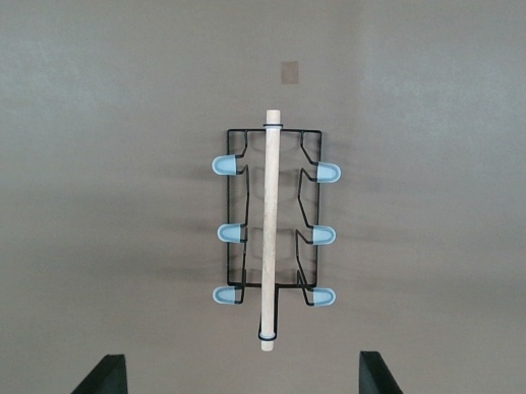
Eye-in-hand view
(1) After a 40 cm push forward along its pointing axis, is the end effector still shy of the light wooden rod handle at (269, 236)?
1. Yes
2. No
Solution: 2.
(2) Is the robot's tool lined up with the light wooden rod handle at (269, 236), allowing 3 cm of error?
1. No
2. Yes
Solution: 2.
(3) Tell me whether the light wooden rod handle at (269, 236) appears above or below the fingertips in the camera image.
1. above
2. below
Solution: 1.
